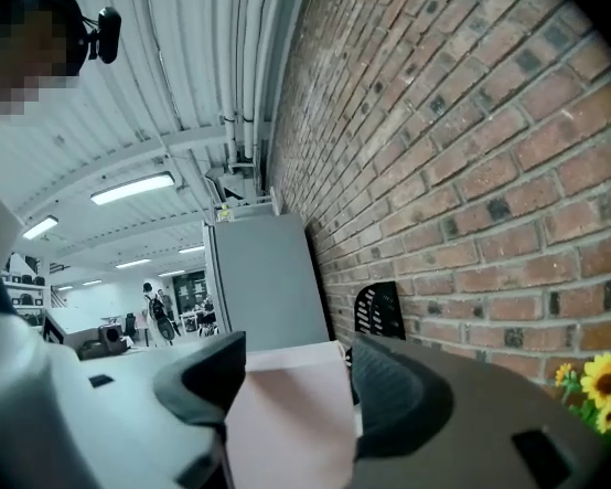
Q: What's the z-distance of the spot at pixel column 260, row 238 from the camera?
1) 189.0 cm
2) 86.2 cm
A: 2
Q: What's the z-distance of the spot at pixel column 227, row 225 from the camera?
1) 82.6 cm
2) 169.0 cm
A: 1
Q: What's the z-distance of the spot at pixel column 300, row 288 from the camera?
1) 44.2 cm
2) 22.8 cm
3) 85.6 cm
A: 3
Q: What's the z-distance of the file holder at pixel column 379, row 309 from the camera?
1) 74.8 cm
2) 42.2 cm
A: 2
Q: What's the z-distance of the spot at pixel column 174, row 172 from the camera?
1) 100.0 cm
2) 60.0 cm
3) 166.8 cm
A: 3
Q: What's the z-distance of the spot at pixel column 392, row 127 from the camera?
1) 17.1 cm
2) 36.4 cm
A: 2
